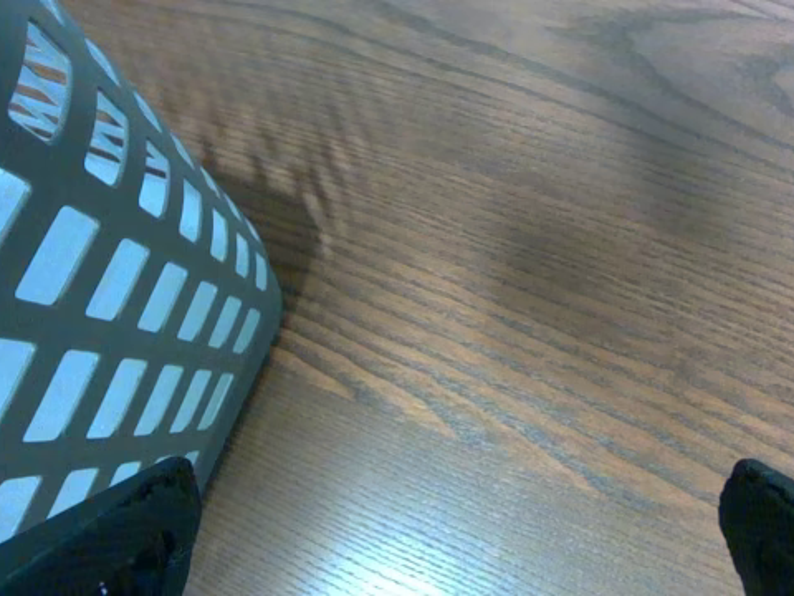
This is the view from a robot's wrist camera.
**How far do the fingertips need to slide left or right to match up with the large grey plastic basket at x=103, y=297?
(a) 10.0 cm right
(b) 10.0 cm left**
(b)

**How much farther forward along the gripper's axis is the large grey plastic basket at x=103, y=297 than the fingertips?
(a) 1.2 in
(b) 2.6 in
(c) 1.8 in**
(b)

